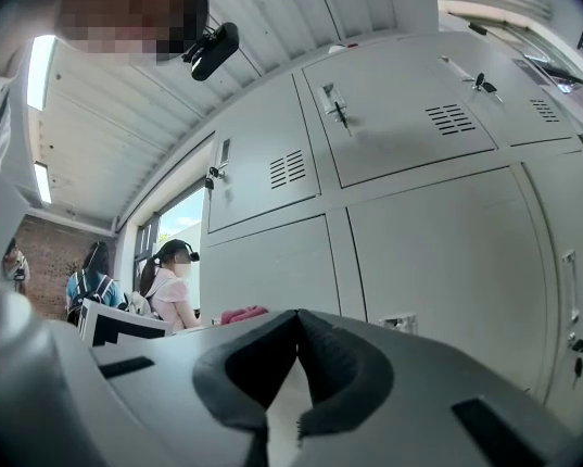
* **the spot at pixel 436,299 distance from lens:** 5.5 in
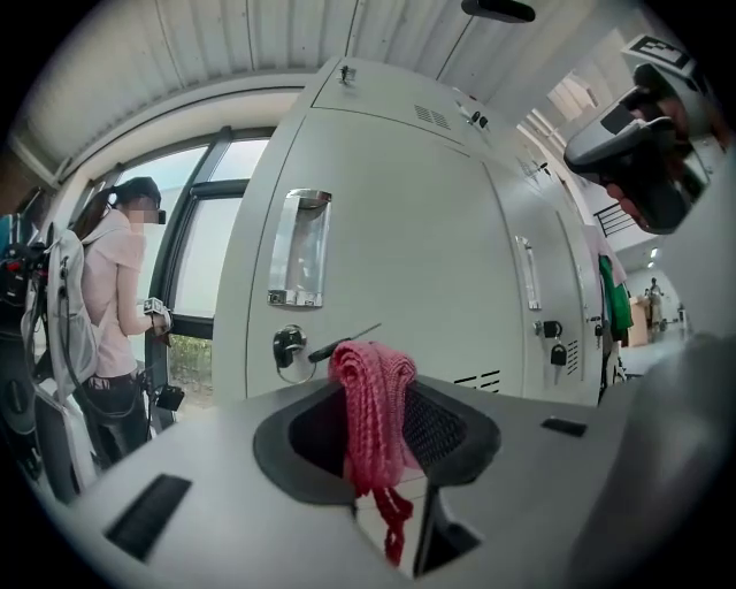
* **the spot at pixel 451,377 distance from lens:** 5.6 in
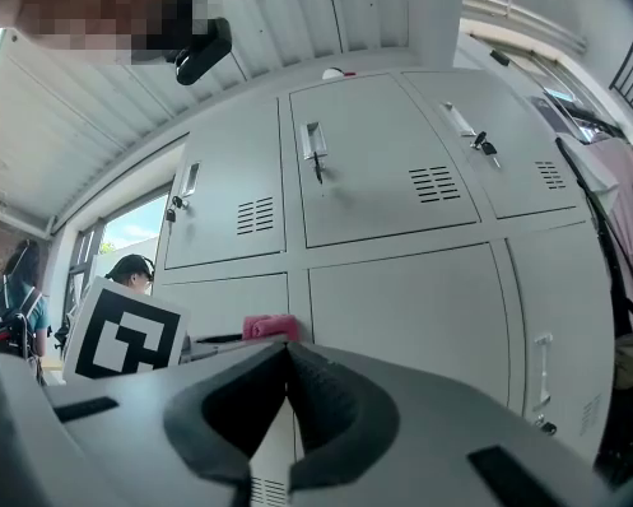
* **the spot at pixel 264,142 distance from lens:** 14.2 in
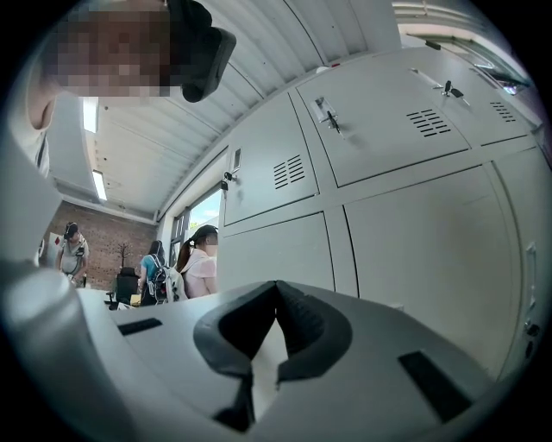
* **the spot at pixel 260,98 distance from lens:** 44.4 in
